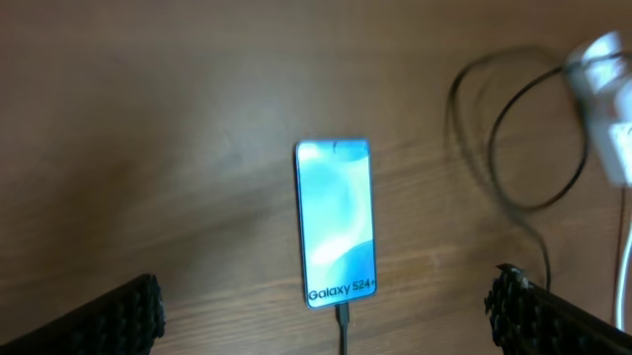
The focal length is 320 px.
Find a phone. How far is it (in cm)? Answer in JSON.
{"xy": [332, 161], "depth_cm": 30.3}
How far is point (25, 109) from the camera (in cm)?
22.7
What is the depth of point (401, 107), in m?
0.336
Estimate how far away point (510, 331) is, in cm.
8.7
